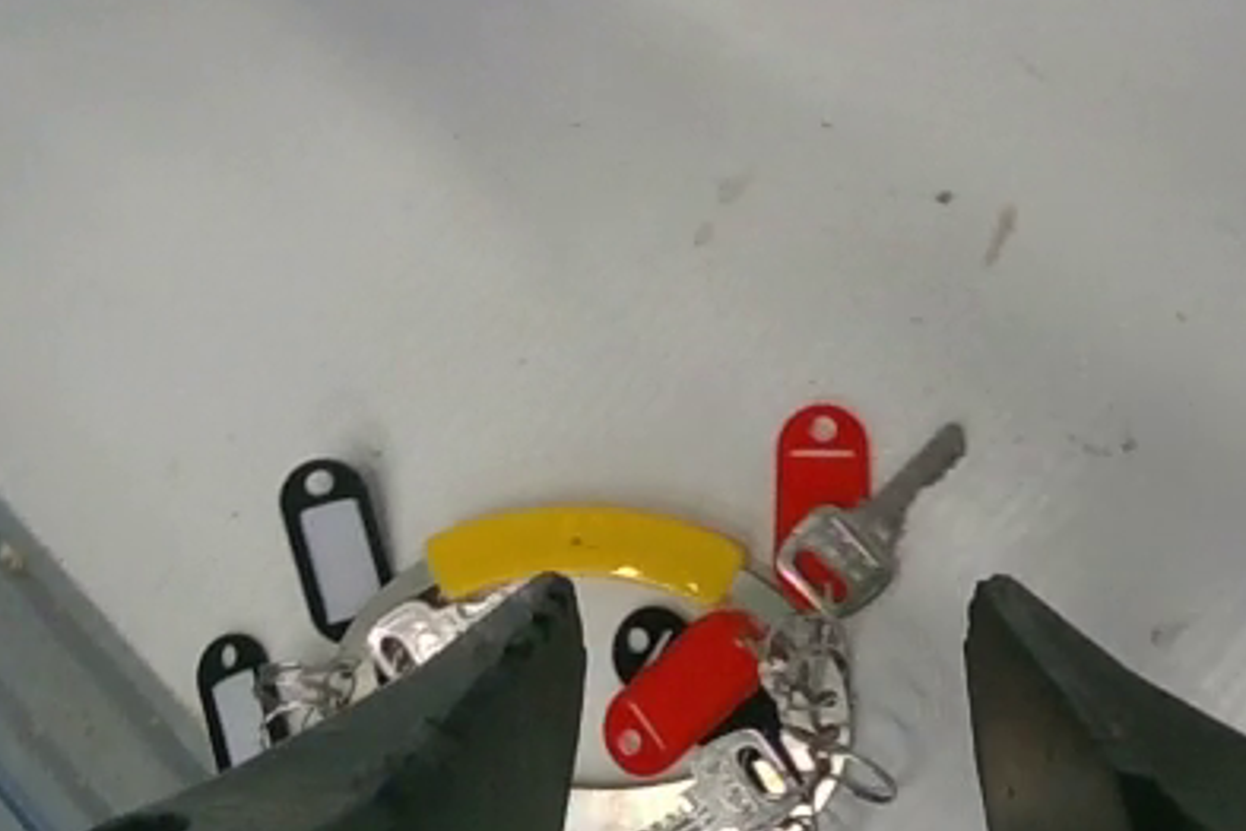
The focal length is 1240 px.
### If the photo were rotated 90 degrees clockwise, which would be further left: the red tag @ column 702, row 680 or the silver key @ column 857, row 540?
The red tag

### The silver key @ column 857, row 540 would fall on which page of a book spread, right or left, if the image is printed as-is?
Right

